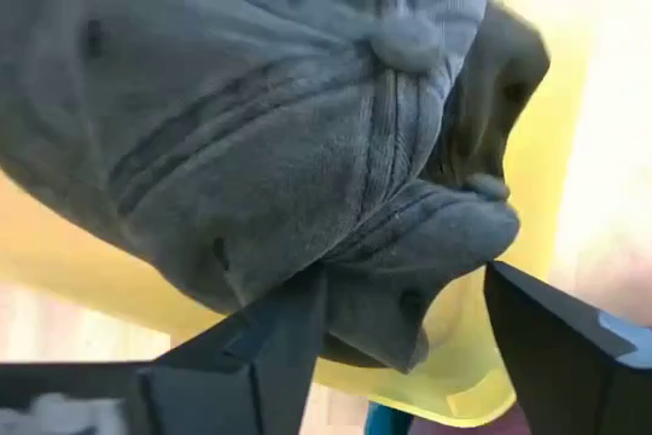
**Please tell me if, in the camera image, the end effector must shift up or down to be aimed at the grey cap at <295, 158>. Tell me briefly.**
It's up.

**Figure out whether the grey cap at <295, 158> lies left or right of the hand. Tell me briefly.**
Easy: left.

